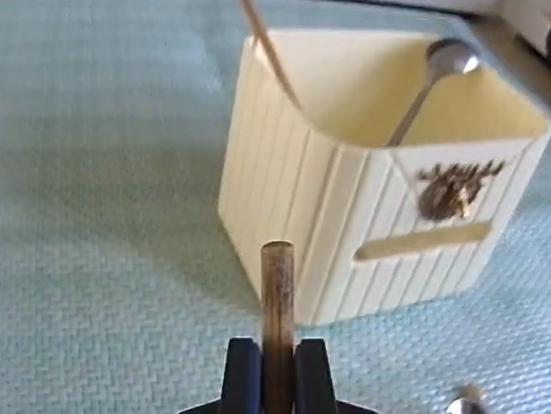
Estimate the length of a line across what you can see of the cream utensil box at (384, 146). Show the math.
Actual size ≈ 17.8 cm
Endpoints: (381, 310), (387, 31)
Size in pixels = √((387 - 381)² + (310 - 31)²) = 279 px
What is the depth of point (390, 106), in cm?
39.3
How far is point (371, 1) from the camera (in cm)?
76.8
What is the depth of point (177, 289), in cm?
35.3
